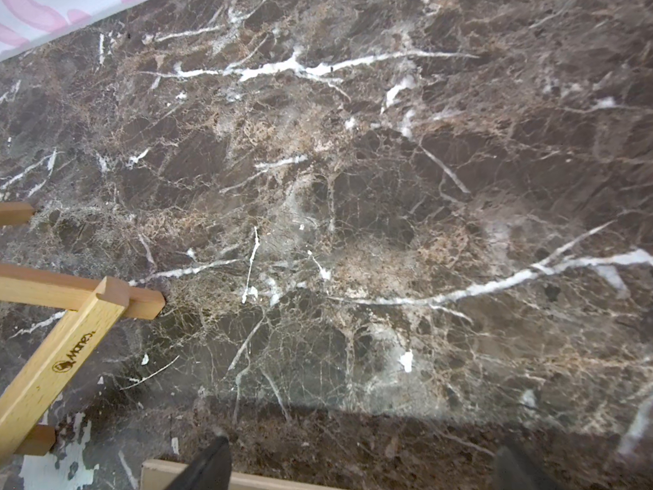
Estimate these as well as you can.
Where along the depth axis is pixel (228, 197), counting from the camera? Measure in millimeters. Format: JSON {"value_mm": 270}
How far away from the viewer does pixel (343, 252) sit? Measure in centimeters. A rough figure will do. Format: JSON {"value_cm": 22}
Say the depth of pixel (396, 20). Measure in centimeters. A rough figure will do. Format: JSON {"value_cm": 23}
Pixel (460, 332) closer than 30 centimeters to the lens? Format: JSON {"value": true}
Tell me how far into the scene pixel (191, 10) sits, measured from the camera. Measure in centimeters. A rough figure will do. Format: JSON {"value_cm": 33}
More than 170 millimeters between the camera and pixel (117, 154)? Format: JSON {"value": true}
